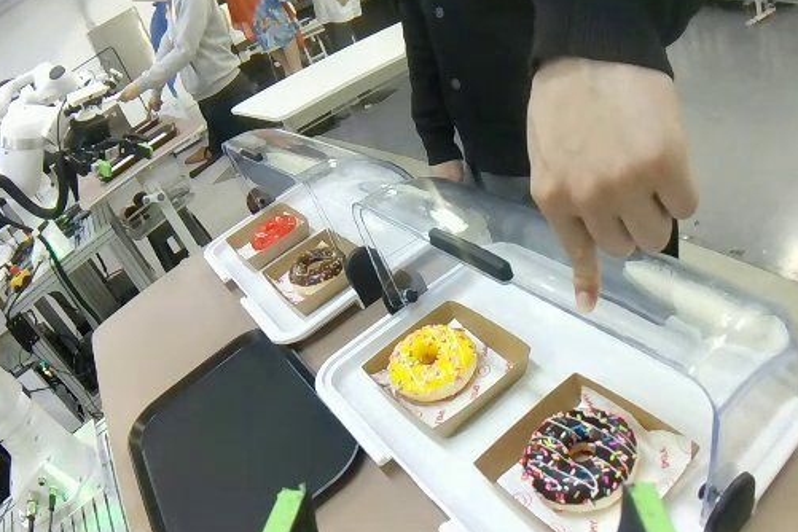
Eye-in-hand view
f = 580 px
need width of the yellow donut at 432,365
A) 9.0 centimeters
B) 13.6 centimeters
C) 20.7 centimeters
A
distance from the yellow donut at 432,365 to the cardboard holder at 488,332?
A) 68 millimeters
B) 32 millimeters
A
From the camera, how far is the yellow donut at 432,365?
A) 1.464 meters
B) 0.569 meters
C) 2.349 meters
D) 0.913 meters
B
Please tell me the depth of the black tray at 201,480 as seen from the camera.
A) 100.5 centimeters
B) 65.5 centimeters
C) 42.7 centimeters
B
